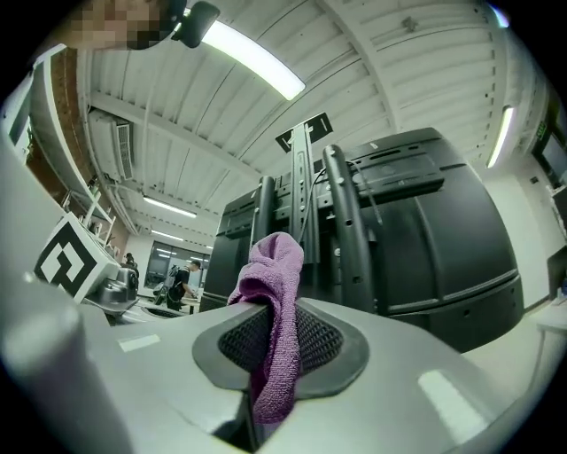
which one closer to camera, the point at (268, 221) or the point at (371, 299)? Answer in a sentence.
That's the point at (371, 299).

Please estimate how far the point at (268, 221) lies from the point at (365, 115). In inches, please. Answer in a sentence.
I'd say 71.2 in.

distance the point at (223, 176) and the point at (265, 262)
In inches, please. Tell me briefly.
~95.5 in

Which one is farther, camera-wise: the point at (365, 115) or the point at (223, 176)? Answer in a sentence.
It would be the point at (223, 176).

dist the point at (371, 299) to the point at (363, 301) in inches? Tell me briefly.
~0.5 in

